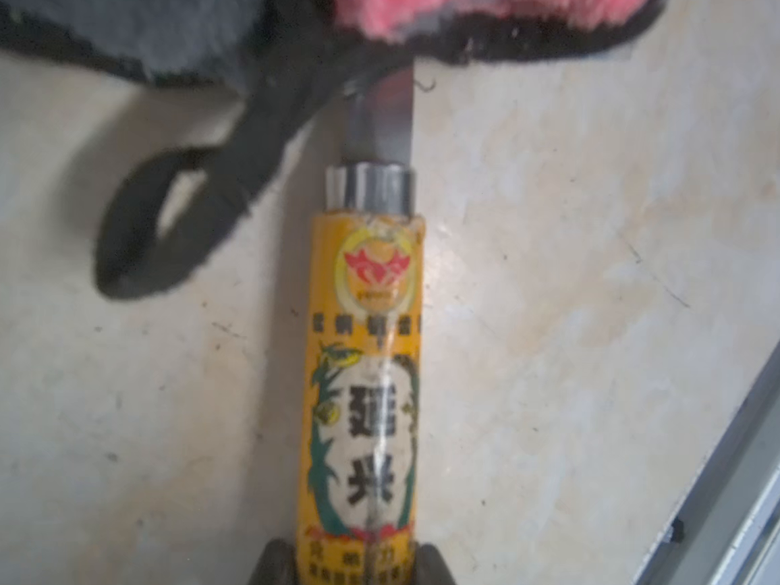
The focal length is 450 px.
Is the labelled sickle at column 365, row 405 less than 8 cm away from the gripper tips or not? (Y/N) Y
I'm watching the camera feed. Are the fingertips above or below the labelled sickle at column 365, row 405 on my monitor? below
